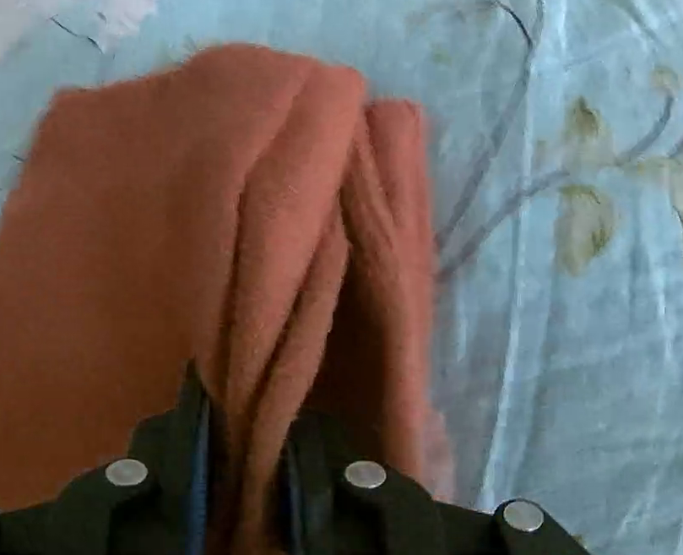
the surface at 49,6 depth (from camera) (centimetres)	32
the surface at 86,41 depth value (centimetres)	31
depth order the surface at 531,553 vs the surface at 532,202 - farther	surface at 532,202
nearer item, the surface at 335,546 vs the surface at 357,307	surface at 335,546
